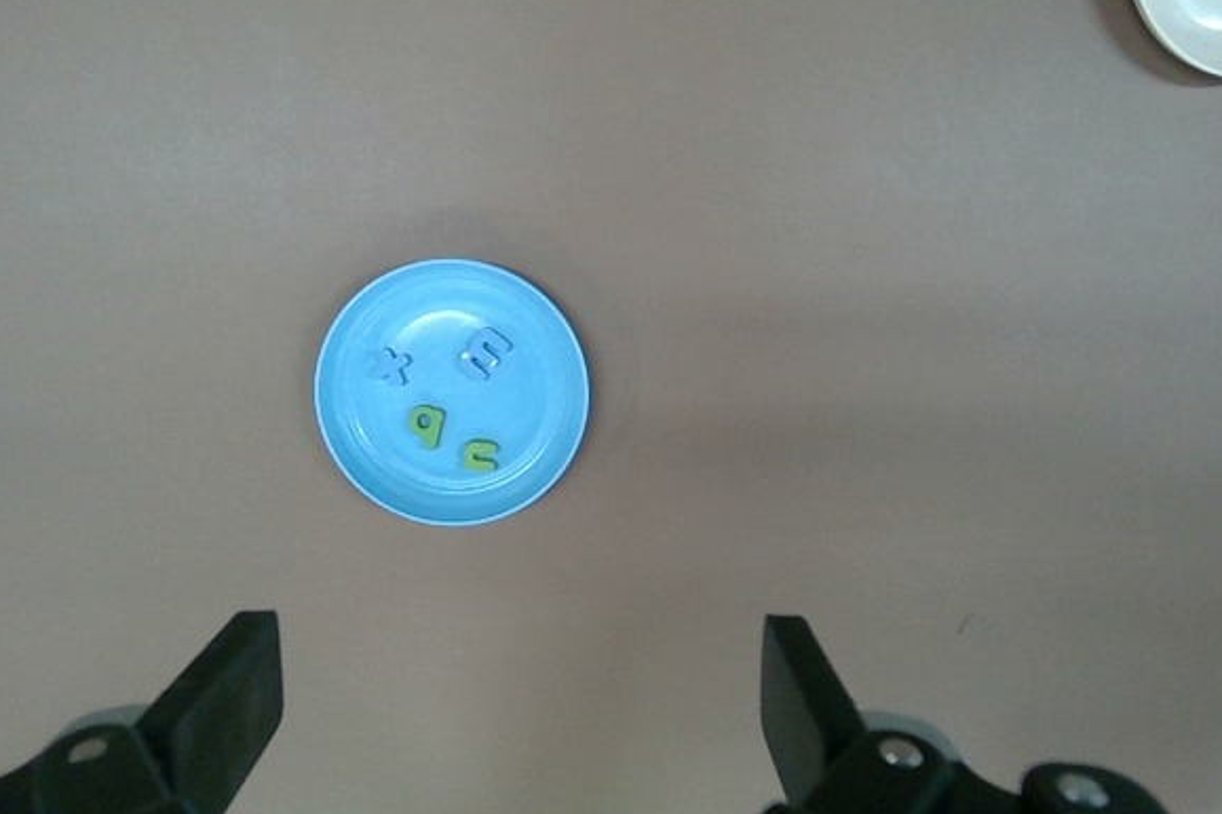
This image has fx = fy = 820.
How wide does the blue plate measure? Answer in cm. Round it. Around 20 cm across.
